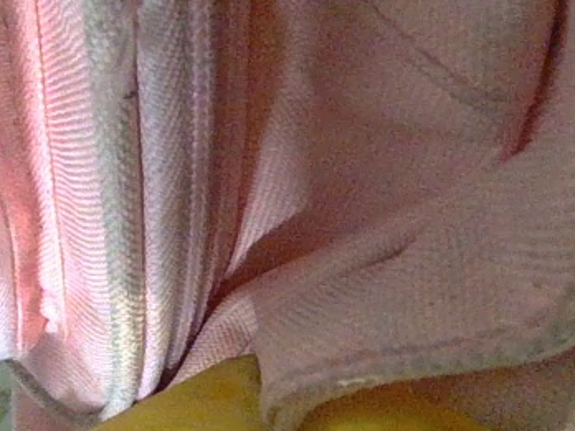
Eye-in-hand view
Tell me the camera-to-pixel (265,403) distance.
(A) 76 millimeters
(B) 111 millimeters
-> (A) 76 millimeters
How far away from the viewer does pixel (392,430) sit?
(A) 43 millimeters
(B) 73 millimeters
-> (B) 73 millimeters
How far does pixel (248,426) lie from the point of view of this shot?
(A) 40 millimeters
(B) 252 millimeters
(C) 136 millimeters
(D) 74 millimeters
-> (D) 74 millimeters
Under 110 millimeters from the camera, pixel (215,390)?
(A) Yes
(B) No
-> (A) Yes
